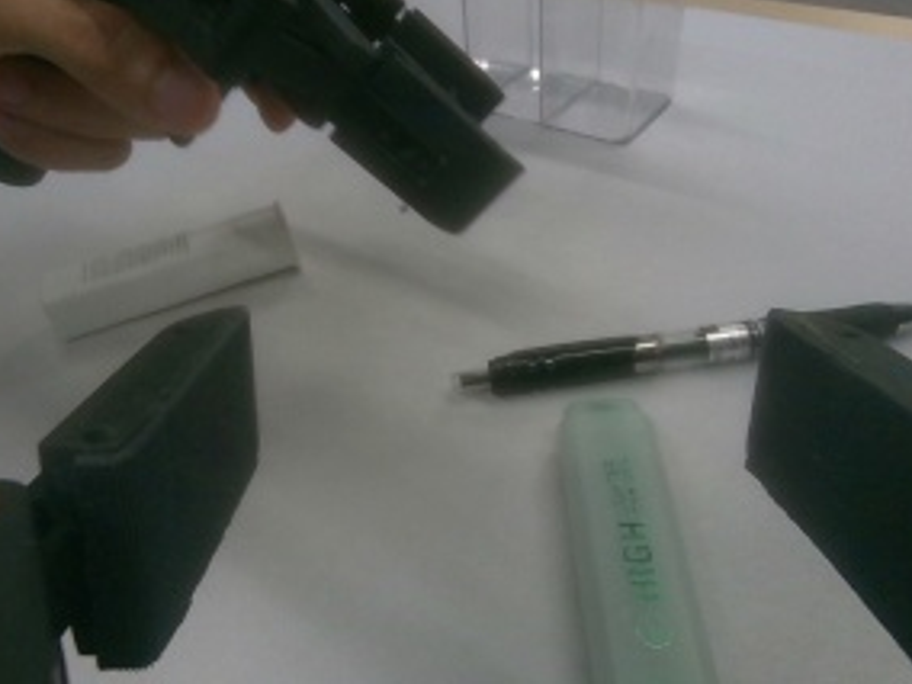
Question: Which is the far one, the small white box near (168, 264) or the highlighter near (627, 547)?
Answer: the small white box

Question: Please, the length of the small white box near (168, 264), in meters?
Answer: ~0.087 m

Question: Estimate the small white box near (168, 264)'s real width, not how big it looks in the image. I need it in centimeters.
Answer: ~2.4 cm

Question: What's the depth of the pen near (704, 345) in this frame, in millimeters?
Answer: ~214 mm

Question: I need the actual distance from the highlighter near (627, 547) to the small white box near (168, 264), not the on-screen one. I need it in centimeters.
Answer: ~17.8 cm

